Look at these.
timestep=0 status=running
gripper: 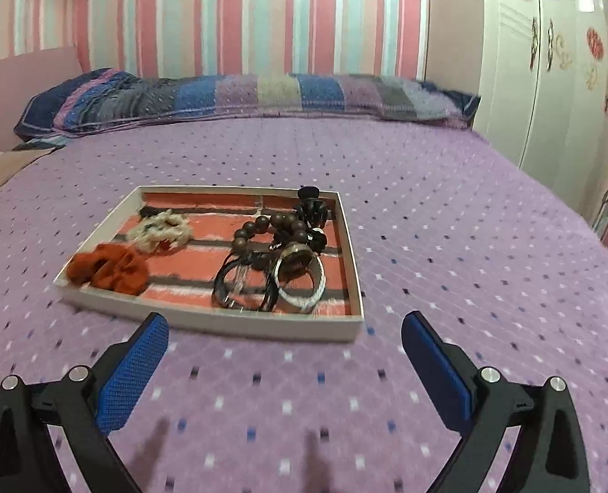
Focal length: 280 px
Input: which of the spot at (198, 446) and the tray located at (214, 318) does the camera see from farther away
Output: The tray located at (214, 318)
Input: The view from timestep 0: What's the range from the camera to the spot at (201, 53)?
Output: Roughly 1304mm
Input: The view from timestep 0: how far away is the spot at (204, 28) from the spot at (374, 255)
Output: Roughly 1658mm
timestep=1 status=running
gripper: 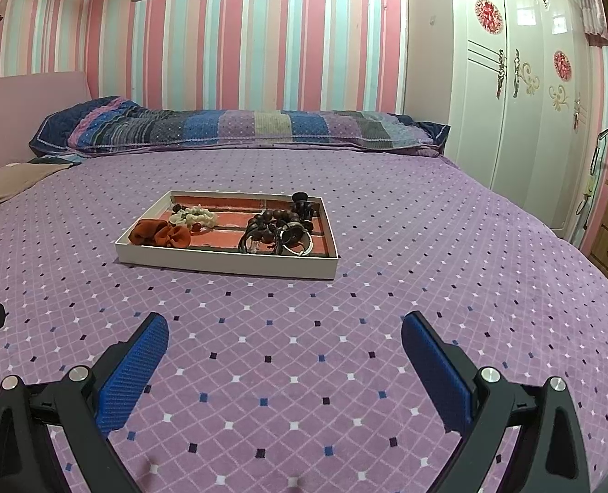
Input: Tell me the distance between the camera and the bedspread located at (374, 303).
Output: Roughly 353mm
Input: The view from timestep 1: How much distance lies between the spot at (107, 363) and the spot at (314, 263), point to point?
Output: Roughly 324mm
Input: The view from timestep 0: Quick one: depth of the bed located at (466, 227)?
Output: Roughly 421mm
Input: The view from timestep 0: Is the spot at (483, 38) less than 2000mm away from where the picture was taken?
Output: Yes
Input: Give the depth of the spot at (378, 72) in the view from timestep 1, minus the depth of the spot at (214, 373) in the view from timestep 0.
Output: 1400mm
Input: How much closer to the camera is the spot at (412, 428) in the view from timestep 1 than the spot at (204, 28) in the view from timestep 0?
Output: 1013mm
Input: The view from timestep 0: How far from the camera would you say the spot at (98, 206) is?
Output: Roughly 424mm
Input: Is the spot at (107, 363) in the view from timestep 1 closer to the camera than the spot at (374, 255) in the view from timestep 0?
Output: Yes
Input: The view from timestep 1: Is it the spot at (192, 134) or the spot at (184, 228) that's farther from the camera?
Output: The spot at (192, 134)
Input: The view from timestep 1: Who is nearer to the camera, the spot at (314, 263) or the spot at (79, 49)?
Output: The spot at (314, 263)
